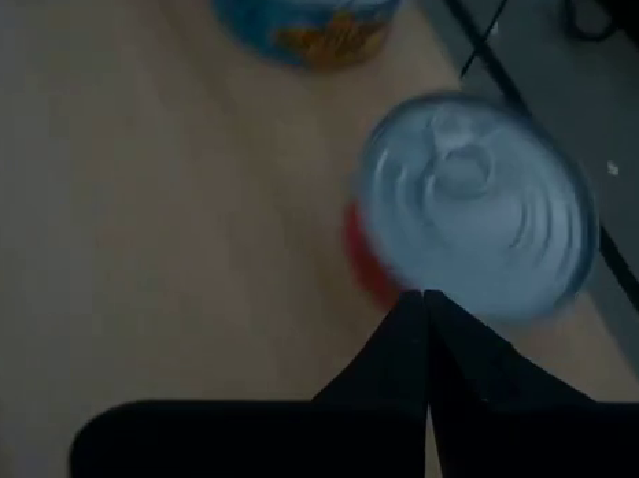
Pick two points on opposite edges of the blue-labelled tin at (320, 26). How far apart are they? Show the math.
Actual size ≈ 7.0 cm
Edges: (228, 26), (388, 26)
Apparent size = 388 - 228 = 160 px
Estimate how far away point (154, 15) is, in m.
0.188
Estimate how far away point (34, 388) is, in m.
0.126
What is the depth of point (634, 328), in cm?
120.7
